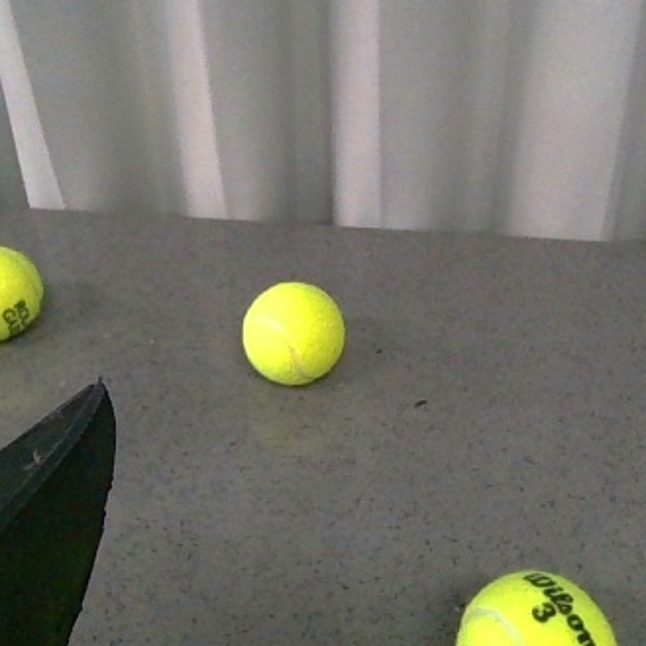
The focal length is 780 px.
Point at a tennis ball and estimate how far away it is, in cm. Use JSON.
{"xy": [538, 643], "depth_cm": 30.6}
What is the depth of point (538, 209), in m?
0.72
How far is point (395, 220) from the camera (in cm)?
72.0
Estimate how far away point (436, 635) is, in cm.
37.5
